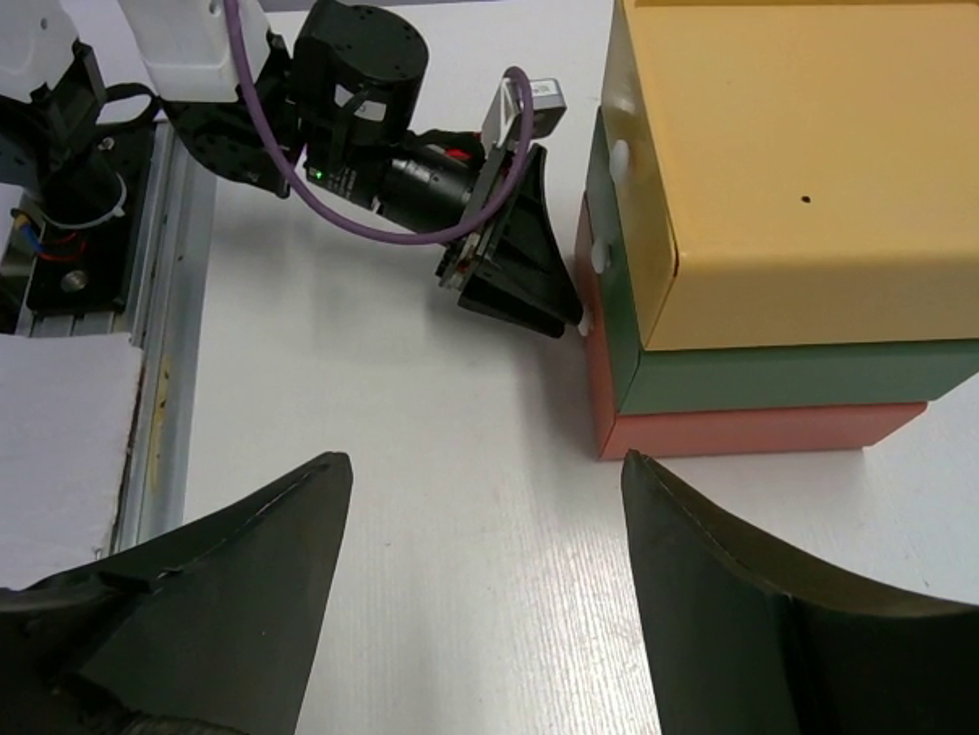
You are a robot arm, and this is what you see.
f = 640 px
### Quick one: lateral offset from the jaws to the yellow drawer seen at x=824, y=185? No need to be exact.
Right: 14 centimetres

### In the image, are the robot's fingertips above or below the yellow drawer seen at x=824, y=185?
Below

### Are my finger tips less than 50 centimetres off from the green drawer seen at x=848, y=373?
Yep

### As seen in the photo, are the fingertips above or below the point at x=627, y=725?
Above

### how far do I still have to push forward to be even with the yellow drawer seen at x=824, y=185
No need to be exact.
16 centimetres

